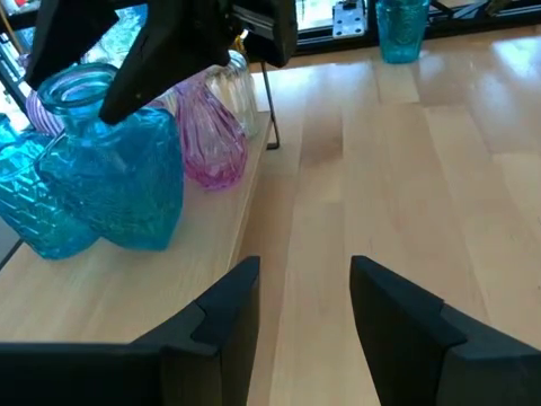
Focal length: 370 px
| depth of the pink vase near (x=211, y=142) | 28.6 cm. |
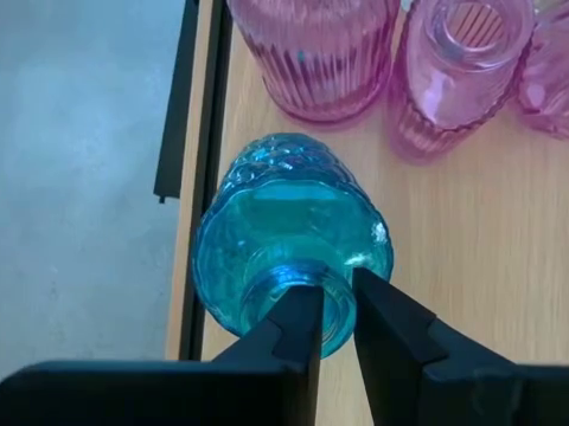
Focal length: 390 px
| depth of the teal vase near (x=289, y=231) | 10.4 cm. |
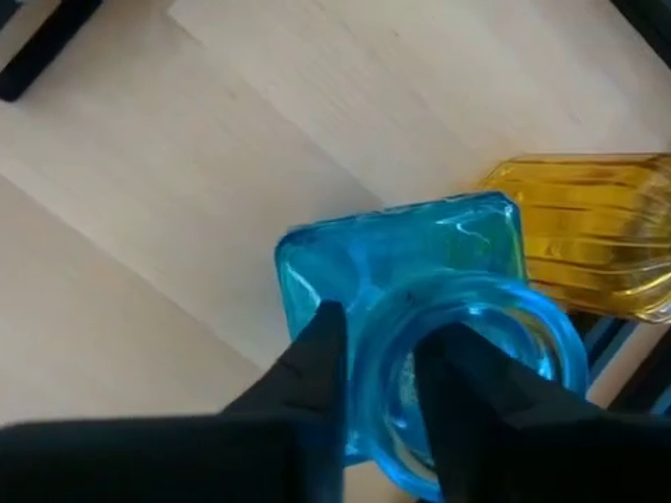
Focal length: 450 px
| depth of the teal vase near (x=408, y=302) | 9.6 cm. |
